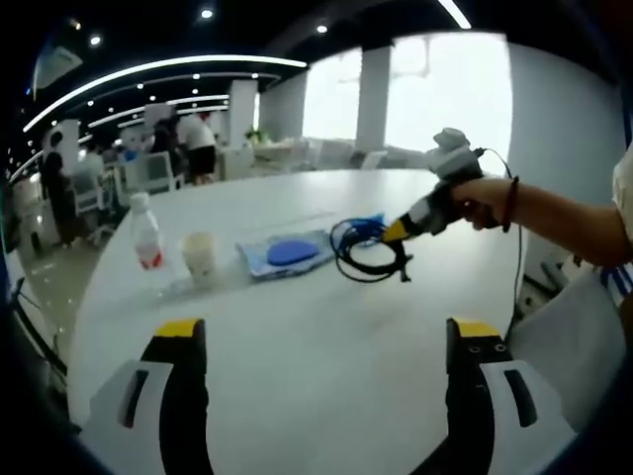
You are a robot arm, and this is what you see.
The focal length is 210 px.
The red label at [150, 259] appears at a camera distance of 235 millimeters.
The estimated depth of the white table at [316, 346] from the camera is 239 millimeters.
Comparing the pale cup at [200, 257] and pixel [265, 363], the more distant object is the pale cup at [200, 257].
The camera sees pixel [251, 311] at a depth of 283 millimeters.
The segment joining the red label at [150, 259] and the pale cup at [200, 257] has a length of 85 millimeters.
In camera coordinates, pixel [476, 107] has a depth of 1524 millimeters.
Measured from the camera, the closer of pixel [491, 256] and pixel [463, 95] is pixel [491, 256].
